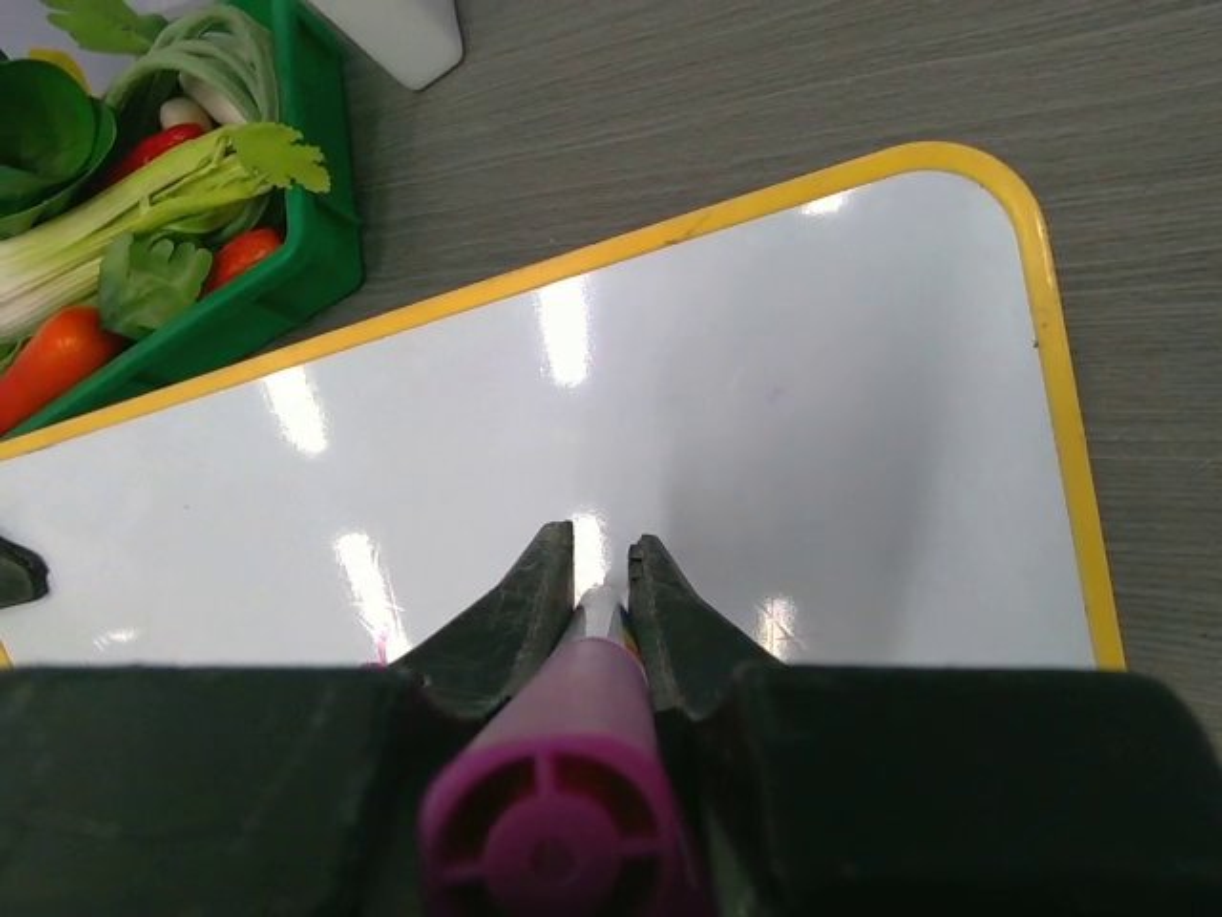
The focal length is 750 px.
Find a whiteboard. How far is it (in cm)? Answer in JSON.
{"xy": [799, 392], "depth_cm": 17.5}
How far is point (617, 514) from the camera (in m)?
0.196
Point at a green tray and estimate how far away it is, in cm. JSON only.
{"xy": [316, 268], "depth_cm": 42.5}
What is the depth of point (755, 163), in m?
0.344
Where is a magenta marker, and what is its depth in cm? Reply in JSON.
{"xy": [554, 820], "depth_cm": 4.9}
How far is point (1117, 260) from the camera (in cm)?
26.4
